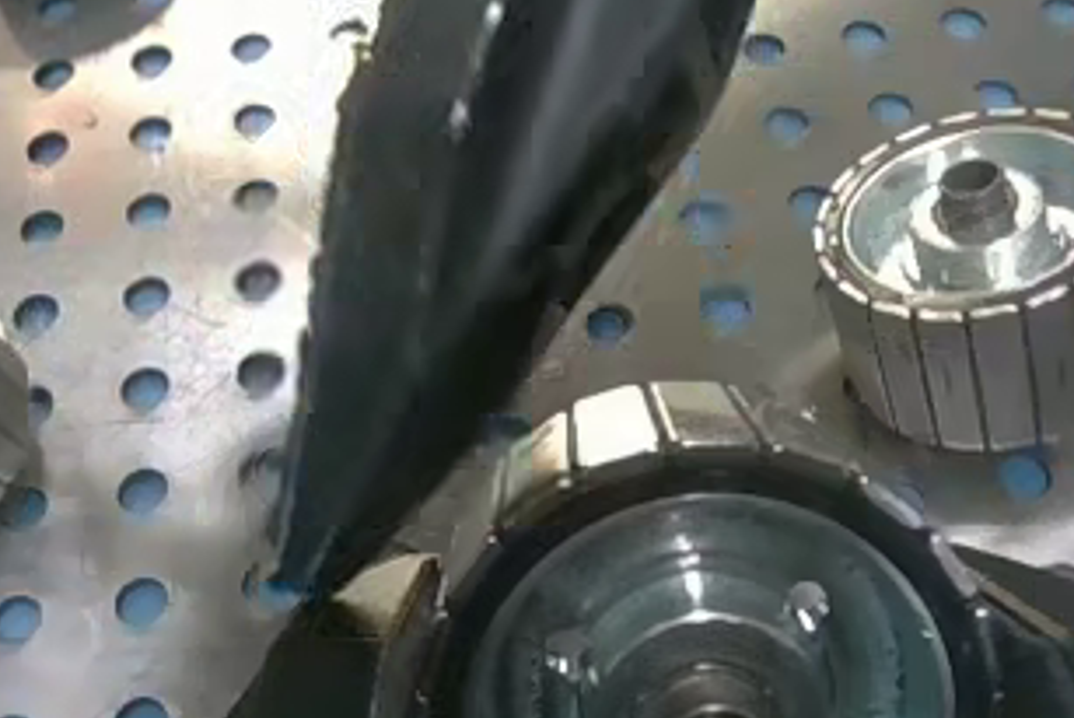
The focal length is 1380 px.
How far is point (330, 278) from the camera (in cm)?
7.4
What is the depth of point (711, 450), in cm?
9.0
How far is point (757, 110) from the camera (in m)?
0.185
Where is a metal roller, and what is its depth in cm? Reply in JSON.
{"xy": [988, 250], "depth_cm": 14.4}
